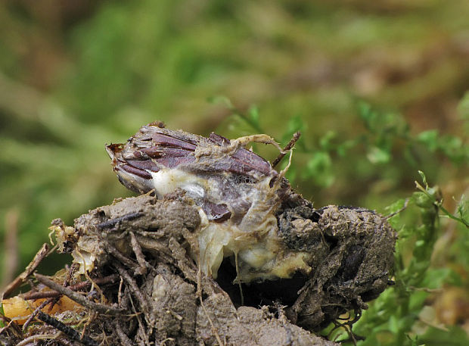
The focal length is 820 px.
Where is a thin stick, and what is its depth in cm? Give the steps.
Position in the image: (72, 288)
Edges: (23, 298), (118, 277)
Size in the image = √((118 − 23)² + (298 − 277)²) = 97 px
Physical size ≈ 1.3 cm
Depth = focal length × physical size ÷ size in the image = 820 × 1.3 ÷ 97 = 11.0 cm
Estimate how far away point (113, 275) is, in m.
0.107
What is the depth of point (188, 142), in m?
0.112
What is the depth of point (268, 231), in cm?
10.8
